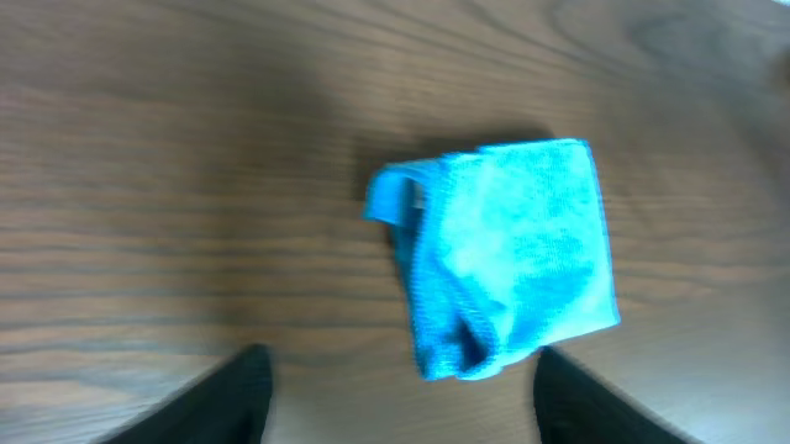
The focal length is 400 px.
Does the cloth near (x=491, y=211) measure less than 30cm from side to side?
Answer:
yes
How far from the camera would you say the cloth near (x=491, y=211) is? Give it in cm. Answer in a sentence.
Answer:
It's roughly 22.9cm from the lens.
